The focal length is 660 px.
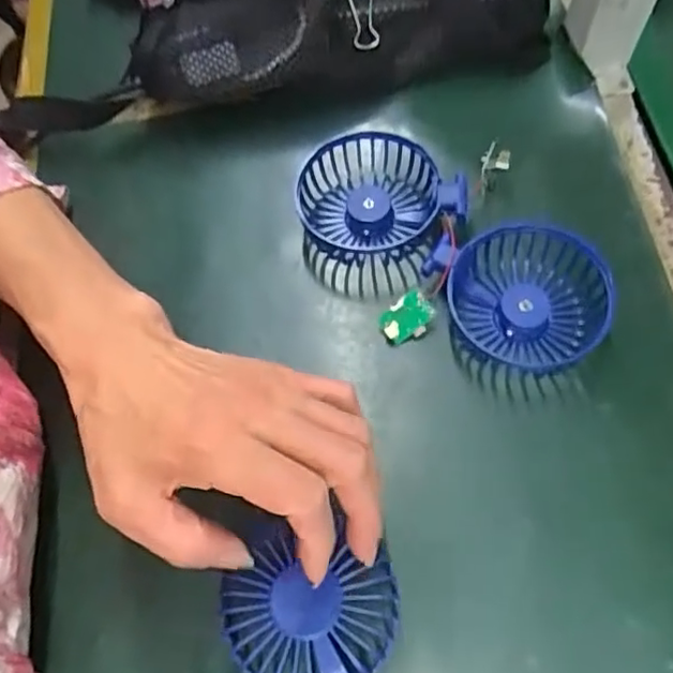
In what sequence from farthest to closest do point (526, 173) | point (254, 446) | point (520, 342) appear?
point (526, 173) > point (520, 342) > point (254, 446)

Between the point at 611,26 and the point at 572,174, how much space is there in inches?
4.09

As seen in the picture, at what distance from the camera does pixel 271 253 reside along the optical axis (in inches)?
16.99

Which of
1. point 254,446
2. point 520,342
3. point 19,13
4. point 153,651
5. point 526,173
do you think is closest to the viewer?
point 254,446

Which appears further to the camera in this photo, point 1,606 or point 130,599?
point 130,599

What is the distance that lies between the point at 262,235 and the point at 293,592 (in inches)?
8.95

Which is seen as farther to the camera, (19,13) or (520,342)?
(19,13)

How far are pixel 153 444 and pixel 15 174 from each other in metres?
0.179

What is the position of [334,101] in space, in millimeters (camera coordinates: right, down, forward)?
(-1, -161, 455)

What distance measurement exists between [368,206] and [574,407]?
6.84 inches

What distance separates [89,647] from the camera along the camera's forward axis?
32.2 centimetres

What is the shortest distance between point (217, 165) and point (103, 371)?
0.734 ft

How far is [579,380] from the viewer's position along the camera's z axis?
14.30 inches

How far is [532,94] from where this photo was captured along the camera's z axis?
469 millimetres

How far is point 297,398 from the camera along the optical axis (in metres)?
0.298

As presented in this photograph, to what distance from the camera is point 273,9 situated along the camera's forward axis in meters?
0.413

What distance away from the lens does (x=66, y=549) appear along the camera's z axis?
1.132 ft

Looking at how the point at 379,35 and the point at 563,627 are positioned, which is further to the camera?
the point at 379,35

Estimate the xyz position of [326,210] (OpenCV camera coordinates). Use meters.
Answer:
(-0.007, -0.082, 0.435)

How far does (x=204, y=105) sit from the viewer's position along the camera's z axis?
1.468 ft

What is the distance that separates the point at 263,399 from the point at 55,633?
6.58 inches

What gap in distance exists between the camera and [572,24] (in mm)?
451

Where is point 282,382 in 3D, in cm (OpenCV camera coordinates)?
(-2.5, 2.1, 30.2)
